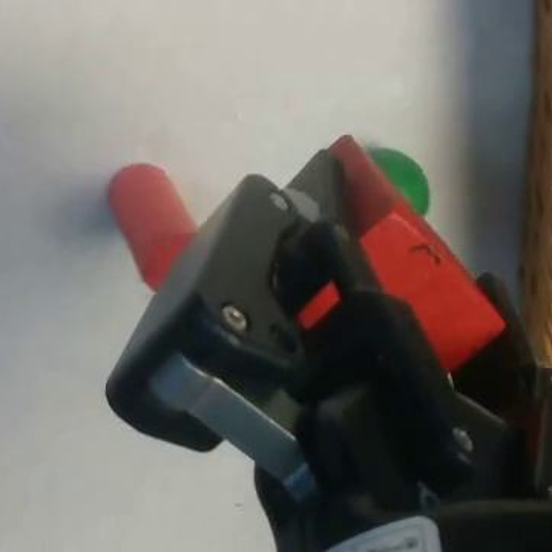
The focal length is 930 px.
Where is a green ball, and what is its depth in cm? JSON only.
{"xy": [400, 169], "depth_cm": 41.3}
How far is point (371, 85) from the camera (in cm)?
41.5
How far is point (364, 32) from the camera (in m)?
0.399
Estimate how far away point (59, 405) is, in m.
0.463
